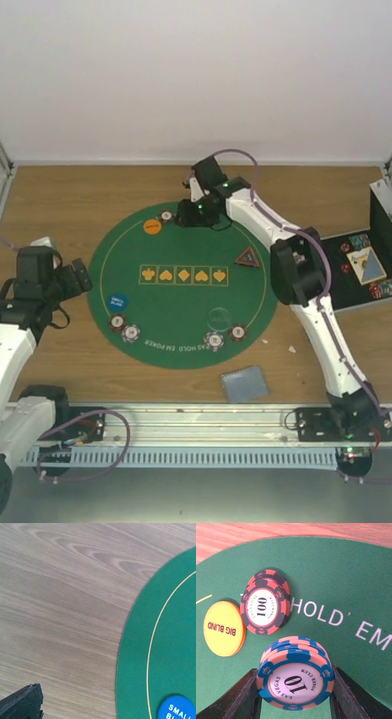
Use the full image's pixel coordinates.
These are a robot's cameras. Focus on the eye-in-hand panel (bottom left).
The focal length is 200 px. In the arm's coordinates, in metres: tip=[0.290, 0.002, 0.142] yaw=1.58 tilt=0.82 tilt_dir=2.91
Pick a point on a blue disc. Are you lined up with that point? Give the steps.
Blue disc: at (177, 718)
Where the gripper would land if lowered vertically: (98, 697)
Gap right in the image ≈ 0.089 m
Gap up in the image ≈ -0.024 m
Image right, in the arm's axes = (cos(yaw), sin(yaw)) = (cos(1.58), sin(1.58)) = (-0.009, 1.000)
Image up, in the arm's axes = (-sin(yaw), cos(yaw)) = (-1.000, -0.009)
Move = gap right × image right + gap up × image up = 0.089 × (-0.009, 1.000) + (-0.024) × (-1.000, -0.009) = (0.023, 0.089) m
Target = tip + move = (0.290, 0.002) + (0.023, 0.089) = (0.313, 0.091) m
Distance to move = √(0.023² + 0.089²) = 0.092 m
Lined up (within 0.02 m)? 0.092 ≥ 0.02, so no
